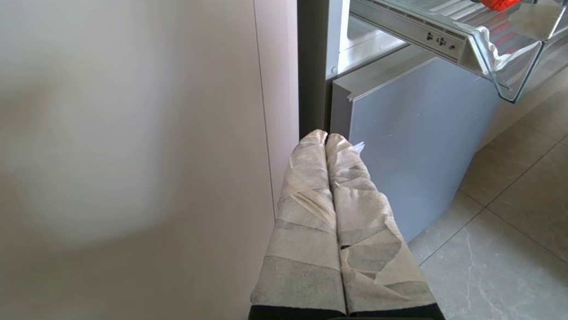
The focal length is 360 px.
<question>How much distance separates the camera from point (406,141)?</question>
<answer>72.4 cm</answer>
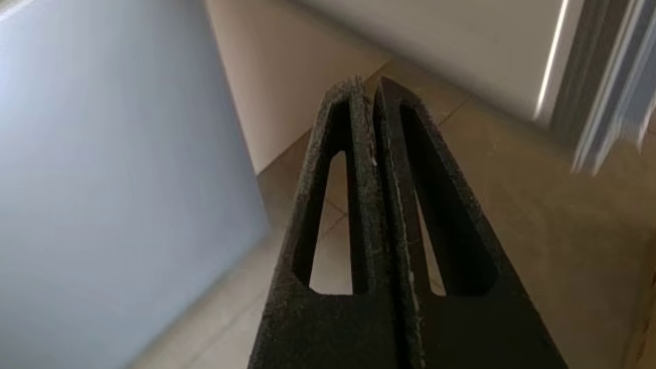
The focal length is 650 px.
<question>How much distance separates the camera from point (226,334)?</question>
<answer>127.3 cm</answer>
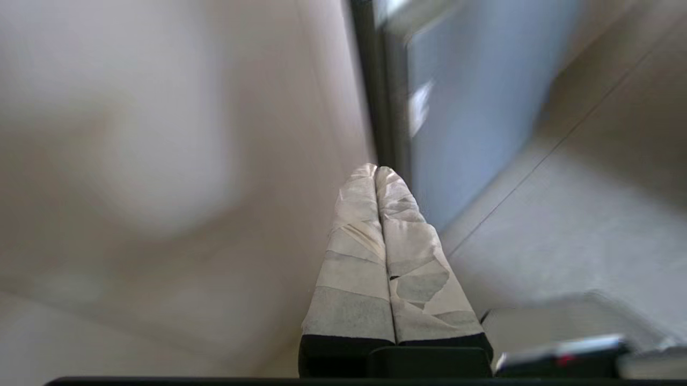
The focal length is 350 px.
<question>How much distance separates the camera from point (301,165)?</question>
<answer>60.4 cm</answer>
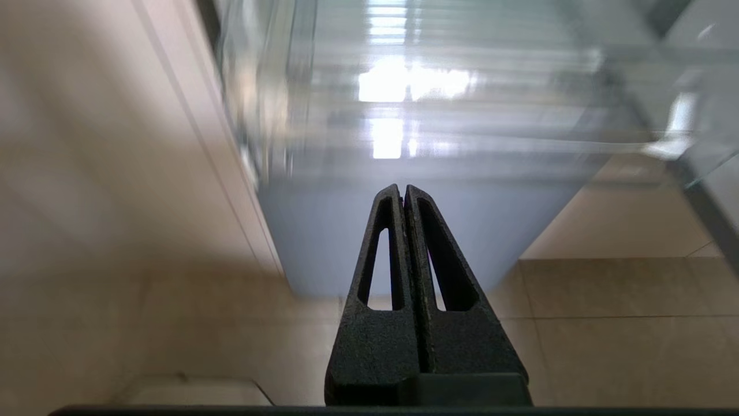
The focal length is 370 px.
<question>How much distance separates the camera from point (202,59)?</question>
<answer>54.6 cm</answer>
